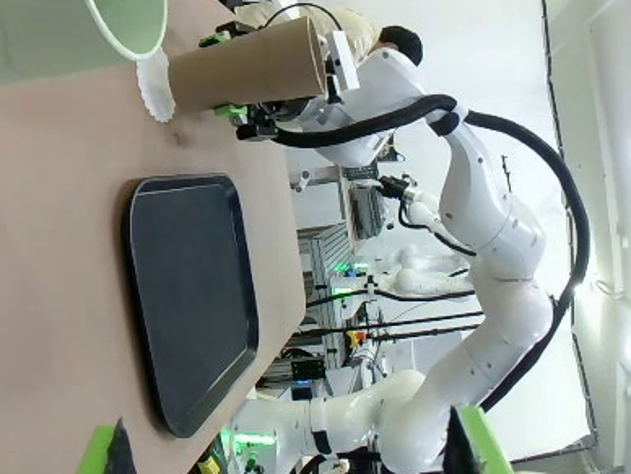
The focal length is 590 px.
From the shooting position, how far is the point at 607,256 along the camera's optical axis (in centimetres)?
388.4

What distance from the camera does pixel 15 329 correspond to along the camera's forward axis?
0.351 m

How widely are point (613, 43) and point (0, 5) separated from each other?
158.46 inches

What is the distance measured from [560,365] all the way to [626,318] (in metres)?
0.664

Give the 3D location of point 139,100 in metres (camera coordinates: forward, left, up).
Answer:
(0.587, 0.184, 0.143)

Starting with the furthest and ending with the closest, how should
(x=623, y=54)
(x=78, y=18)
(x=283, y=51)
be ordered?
(x=623, y=54) → (x=283, y=51) → (x=78, y=18)

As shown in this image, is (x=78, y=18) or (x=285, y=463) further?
(x=285, y=463)

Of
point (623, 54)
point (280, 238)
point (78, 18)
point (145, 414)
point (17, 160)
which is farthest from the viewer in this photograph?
point (623, 54)

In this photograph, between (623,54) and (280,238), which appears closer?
(280,238)

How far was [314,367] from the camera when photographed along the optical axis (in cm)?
232.1

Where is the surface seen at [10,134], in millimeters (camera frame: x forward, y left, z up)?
(367, 211, 71)

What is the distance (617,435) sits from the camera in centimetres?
378.4

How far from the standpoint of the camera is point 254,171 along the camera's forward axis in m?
1.004

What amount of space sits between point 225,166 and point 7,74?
2.008ft

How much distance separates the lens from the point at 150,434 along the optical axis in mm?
515

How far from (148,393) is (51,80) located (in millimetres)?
294

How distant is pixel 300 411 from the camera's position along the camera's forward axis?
107.8cm

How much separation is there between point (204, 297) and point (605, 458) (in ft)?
13.968

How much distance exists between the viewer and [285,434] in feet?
3.444

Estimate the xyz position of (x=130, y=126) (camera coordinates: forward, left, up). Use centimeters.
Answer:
(56.2, 18.4, 11.0)

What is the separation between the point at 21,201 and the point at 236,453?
0.767m

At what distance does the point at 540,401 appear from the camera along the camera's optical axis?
3.436 metres

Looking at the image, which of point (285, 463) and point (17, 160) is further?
point (285, 463)
